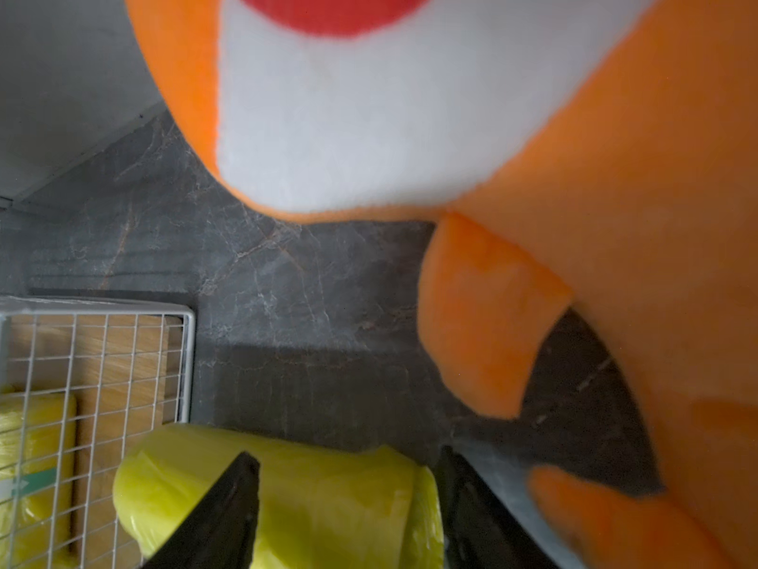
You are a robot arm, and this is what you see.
the yellow roll seen at column 343, row 506 is the destination; in depth from the camera, the orange plush shark seen at column 602, row 139 goes farther
Carrying the yellow roll seen at column 343, row 506 to the orange plush shark seen at column 602, row 139 means a horizontal move to the right in the frame.
Along the image's vertical axis, the orange plush shark seen at column 602, row 139 is displaced from the yellow roll seen at column 343, row 506 in this direction: up.
